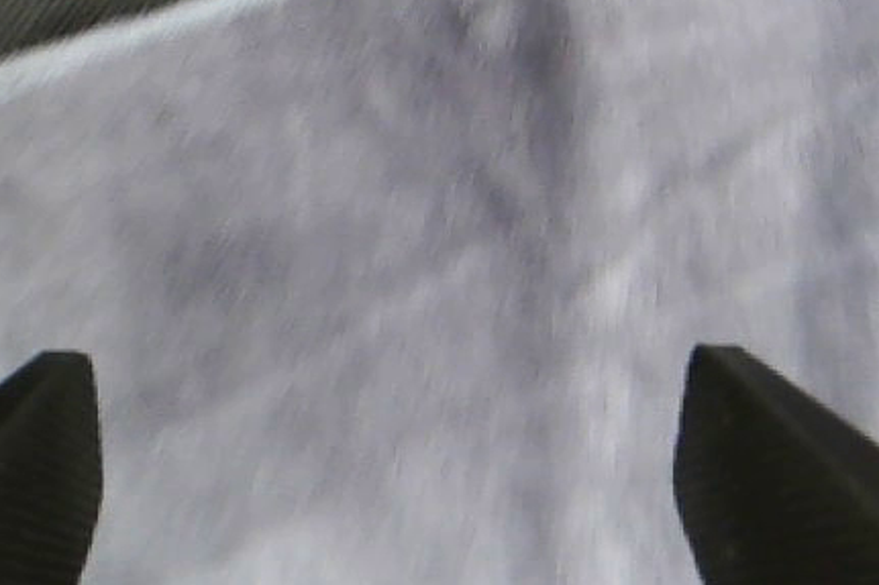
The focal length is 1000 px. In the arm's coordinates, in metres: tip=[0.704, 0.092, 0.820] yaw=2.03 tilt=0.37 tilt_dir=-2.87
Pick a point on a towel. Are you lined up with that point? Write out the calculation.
Towel: pixel (514, 245)
Where the gripper would land: (350, 324)
Offset right in the picture ~ 0.031 m
Offset up in the picture ~ 0.016 m
Picture right, in the arm's axes = (cos(yaw), sin(yaw)) = (cos(2.03), sin(2.03)) = (-0.443, 0.896)
Picture up, in the arm's axes = (-sin(yaw), cos(yaw)) = (-0.896, -0.443)
Move = offset right * picture right + offset up * picture up = 0.031 * (-0.443, 0.896) + 0.016 * (-0.896, -0.443) = (-0.028, 0.021) m
Target = tip + move = (0.704, 0.092) + (-0.028, 0.021) = (0.676, 0.113) m
Distance to move = sqrt((-0.028)**2 + 0.021**2) = 0.035 m
Lined up (within 0.02 m)? 0.035 >= 0.02, so no
